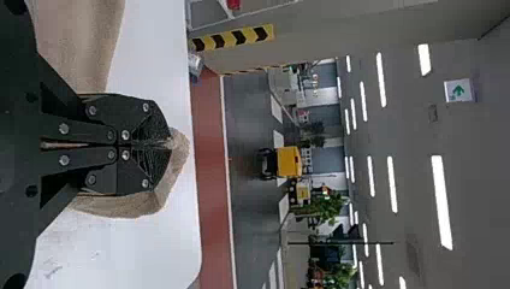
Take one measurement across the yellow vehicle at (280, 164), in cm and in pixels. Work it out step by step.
Real span ≈ 50.2 cm
Edge pixels: (279, 148), (281, 176)
Apparent span = √((281 - 279)² + (176 - 148)²) = 28 px
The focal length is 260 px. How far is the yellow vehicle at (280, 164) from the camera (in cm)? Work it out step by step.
Distance = focal length · real span / apparent span = 260 · 50.2 / 28 = 466.1 cm
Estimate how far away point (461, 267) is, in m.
3.175
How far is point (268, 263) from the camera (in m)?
4.769
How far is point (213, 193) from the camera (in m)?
2.710
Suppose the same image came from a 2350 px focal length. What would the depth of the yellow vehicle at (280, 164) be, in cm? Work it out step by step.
Distance = focal length · real span / apparent span = 2350 · 50.2 / 28 = 4213.2 cm
